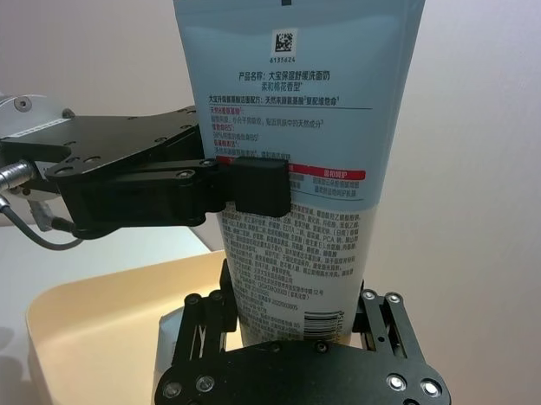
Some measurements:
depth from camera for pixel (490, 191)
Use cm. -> About 33.8 centimeters
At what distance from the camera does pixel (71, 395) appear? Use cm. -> About 38.0 centimeters
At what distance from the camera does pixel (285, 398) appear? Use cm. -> About 10.6 centimeters
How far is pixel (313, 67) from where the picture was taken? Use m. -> About 0.095 meters
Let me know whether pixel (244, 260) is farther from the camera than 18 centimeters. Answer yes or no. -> No
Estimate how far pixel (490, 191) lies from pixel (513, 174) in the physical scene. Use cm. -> About 2.6 centimeters
